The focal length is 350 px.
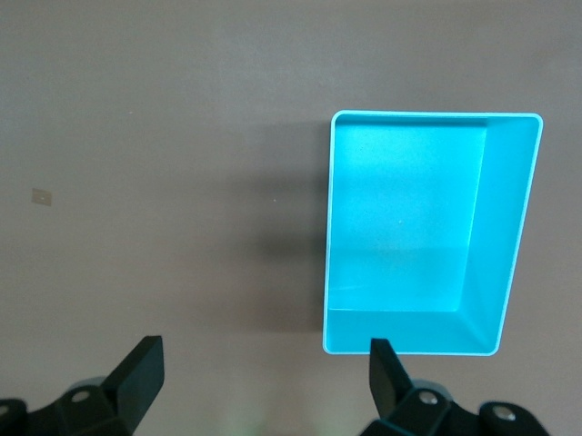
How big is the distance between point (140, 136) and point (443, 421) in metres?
0.513

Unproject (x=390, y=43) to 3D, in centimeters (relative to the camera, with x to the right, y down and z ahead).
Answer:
(13.0, -23.6, 46.7)

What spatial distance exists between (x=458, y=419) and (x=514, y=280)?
55.3 cm

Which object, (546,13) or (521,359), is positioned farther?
(521,359)

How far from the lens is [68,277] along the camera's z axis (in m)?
0.562

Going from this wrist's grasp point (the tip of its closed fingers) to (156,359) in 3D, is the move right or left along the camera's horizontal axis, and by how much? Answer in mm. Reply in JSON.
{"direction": "left", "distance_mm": 46}

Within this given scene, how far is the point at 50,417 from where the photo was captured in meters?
0.101

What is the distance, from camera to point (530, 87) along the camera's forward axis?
0.480 m

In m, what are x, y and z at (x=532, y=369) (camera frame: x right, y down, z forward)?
(0.415, 0.260, 0.605)

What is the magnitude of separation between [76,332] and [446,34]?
73.0 centimetres

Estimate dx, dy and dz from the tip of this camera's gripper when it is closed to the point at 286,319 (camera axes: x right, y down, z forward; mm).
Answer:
(0, 105, 417)

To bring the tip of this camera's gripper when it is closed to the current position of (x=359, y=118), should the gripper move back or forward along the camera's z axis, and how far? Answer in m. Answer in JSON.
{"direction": "forward", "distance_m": 0.296}

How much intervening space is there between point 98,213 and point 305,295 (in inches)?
13.54

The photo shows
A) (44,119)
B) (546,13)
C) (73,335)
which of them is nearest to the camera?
(546,13)

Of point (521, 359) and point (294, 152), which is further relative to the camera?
point (521, 359)

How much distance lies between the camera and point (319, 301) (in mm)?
571

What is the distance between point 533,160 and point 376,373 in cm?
38.6

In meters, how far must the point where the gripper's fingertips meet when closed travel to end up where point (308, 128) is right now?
0.384

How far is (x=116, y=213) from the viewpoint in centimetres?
53.3

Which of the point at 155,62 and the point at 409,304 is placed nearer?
the point at 155,62

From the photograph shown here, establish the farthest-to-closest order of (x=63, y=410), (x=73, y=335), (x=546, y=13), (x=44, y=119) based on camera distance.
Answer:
(x=73, y=335)
(x=44, y=119)
(x=546, y=13)
(x=63, y=410)

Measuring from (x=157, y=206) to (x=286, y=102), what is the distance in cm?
24.6

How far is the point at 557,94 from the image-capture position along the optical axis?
48.2cm

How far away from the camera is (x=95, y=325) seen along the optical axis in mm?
586

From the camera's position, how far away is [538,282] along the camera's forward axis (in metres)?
0.560

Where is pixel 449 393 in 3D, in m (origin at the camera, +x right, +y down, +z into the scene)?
(0.278, 0.310, 0.619)

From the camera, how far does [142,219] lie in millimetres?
535
